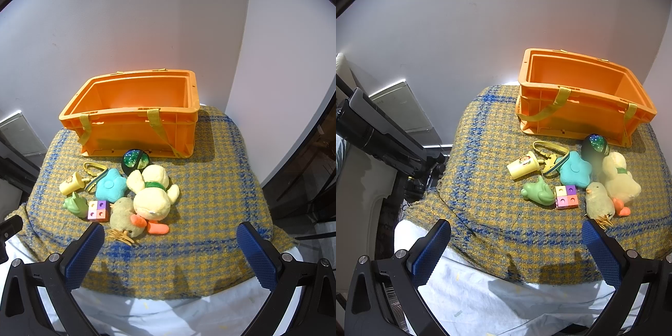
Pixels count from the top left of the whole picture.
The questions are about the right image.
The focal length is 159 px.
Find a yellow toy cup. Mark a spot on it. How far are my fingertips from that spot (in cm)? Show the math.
Where the fingertips would meet: pixel (514, 213), depth: about 13.1 cm
Yellow toy cup: pixel (522, 165), depth: about 27.1 cm
Forward = object depth - fingertip depth = 27.1 - 13.1 = 14.0 cm
Right of the fingertips: about 1.2 cm
Down from the fingertips: about -4.6 cm
Straight-line distance = sqrt(forward^2 + right^2 + down^2) = sqrt(14.0^2 + 1.2^2 + (-4.6)^2) = 14.8 cm
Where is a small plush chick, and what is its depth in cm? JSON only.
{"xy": [599, 203], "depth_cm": 22.9}
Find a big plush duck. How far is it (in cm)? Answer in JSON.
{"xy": [620, 178], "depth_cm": 23.5}
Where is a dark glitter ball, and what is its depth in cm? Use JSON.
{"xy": [595, 146], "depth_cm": 26.1}
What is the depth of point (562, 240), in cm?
24.1
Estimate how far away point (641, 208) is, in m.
0.24
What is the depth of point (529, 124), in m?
0.31
